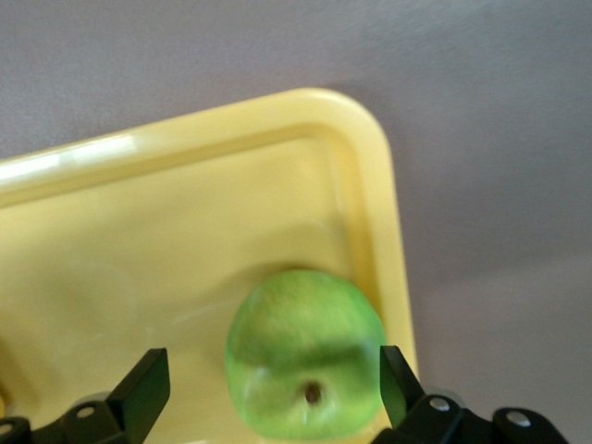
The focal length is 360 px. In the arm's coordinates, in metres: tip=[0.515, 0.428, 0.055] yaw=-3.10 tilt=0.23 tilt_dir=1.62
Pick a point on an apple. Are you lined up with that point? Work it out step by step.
Apple: at (305, 339)
Spot straight below the gripper: (274, 353)
Gap right in the image ≈ 0.015 m
Gap up in the image ≈ 0.013 m
Image right, in the arm's axes = (cos(yaw), sin(yaw)) = (cos(-3.10), sin(-3.10)) = (-0.999, -0.042)
Image up, in the arm's axes = (-sin(yaw), cos(yaw)) = (0.042, -0.999)
Move = gap right · image right + gap up · image up = 0.015 · (-0.999, -0.042) + 0.013 · (0.042, -0.999) = (-0.014, -0.014) m
Goal = tip + move = (0.515, 0.428) + (-0.014, -0.014) = (0.501, 0.414) m
Length of the move = √((-0.014)² + (-0.014)²) = 0.01980 m
Lined up (within 0.02 m)? 0.01980 < 0.02, so yes
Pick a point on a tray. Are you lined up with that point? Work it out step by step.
Tray: at (141, 231)
Spot straight below the gripper: (274, 353)
Gap right in the image ≈ -0.073 m
Gap up in the image ≈ 0.043 m
Image right, in the arm's axes = (cos(yaw), sin(yaw)) = (cos(-3.10), sin(-3.10)) = (-0.999, -0.042)
Image up, in the arm's axes = (-sin(yaw), cos(yaw)) = (0.042, -0.999)
Move = gap right · image right + gap up · image up = -0.073 · (-0.999, -0.042) + 0.043 · (0.042, -0.999) = (0.075, -0.040) m
Goal = tip + move = (0.515, 0.428) + (0.075, -0.040) = (0.590, 0.388) m
Length of the move = √(0.075² + (-0.040)²) = 0.085 m
Lined up (within 0.02 m)? 0.085 ≥ 0.02, so no
